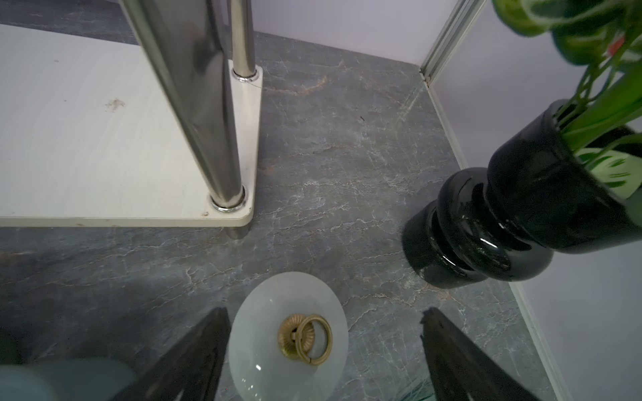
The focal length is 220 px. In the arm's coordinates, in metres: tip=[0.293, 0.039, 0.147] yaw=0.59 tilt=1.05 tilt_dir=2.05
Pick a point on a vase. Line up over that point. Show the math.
Vase: pixel (487, 226)
Going straight down, the gripper lands at: (307, 331)
Error right in the image ≈ 0.150 m
Error up in the image ≈ 0.077 m
Image right, in the arm's axes = (cos(yaw), sin(yaw)) = (cos(0.59), sin(0.59)) = (0.831, 0.556)
Image up, in the arm's axes = (-sin(yaw), cos(yaw)) = (-0.556, 0.831)
Move = error right * image right + error up * image up = 0.150 * (0.831, 0.556) + 0.077 * (-0.556, 0.831) = (0.082, 0.147) m
Goal = tip + move = (0.293, 0.039) + (0.082, 0.147) = (0.375, 0.186) m
Length of the move = sqrt(0.082^2 + 0.147^2) = 0.168 m
Already lined up (within 0.02 m)? 0.168 >= 0.02, so no
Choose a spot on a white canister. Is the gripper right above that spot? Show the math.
White canister: pixel (258, 329)
Going straight down, the gripper lands at: (307, 331)
Error right in the image ≈ -0.031 m
Error up in the image ≈ 0.001 m
Image right, in the arm's axes = (cos(yaw), sin(yaw)) = (cos(0.59), sin(0.59)) = (0.831, 0.556)
Image up, in the arm's axes = (-sin(yaw), cos(yaw)) = (-0.556, 0.831)
Move = error right * image right + error up * image up = -0.031 * (0.831, 0.556) + 0.001 * (-0.556, 0.831) = (-0.026, -0.016) m
Goal = tip + move = (0.293, 0.039) + (-0.026, -0.016) = (0.267, 0.023) m
Length of the move = sqrt((-0.026)^2 + (-0.016)^2) = 0.031 m
Lined up (within 0.02 m)? 0.031 >= 0.02, so no
